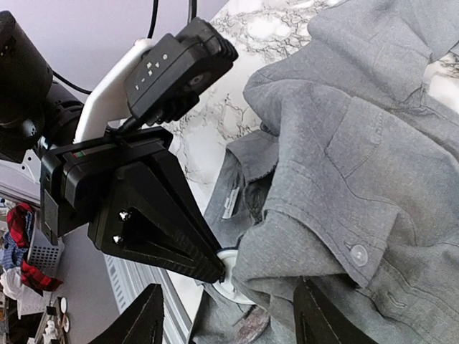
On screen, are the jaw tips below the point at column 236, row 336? Nope.
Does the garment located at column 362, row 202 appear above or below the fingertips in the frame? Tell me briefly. In the frame, the garment located at column 362, row 202 is above the fingertips.
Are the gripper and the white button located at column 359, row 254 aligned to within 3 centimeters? nope
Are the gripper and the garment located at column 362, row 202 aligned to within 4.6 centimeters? nope
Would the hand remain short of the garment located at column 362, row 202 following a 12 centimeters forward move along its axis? nope
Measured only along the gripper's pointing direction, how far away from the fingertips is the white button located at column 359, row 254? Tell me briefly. 2.9 centimeters more.
